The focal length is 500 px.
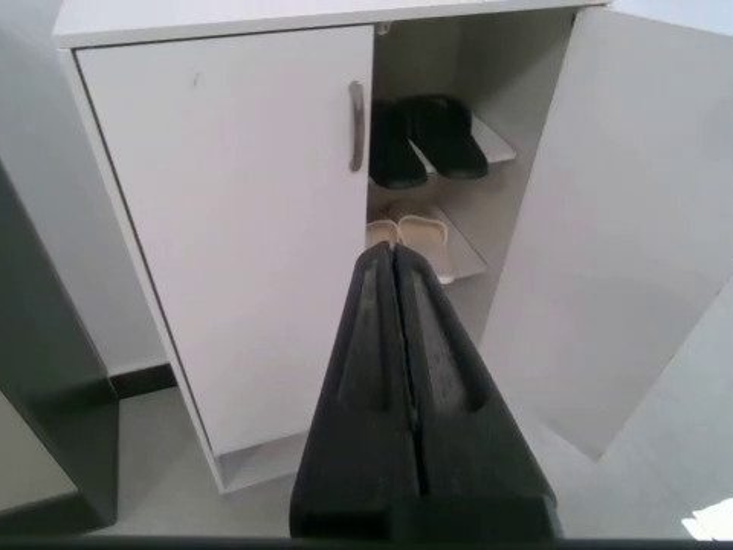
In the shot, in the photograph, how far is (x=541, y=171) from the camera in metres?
0.70

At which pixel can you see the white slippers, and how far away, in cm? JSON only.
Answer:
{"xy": [422, 237], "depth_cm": 93.6}

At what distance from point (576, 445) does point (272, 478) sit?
581 mm

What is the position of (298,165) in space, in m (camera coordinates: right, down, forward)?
(-0.078, -0.121, 0.560)

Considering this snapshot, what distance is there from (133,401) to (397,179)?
828 mm

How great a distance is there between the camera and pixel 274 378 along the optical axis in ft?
2.59

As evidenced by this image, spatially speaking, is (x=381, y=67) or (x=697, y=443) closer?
(x=381, y=67)

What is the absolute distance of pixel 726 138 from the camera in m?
0.53

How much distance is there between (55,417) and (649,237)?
0.88m

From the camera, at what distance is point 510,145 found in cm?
76.9

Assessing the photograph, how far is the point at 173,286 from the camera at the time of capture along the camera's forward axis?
23.80 inches

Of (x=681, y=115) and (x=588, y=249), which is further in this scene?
(x=588, y=249)

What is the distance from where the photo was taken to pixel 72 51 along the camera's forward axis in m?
0.41

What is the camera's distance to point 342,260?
2.213ft

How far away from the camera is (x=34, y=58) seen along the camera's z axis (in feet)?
2.18

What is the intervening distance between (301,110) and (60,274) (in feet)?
2.04

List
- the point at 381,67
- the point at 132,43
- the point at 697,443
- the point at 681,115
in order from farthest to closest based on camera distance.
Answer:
the point at 697,443
the point at 381,67
the point at 681,115
the point at 132,43

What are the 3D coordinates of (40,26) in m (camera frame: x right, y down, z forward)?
(-0.428, -0.325, 0.643)
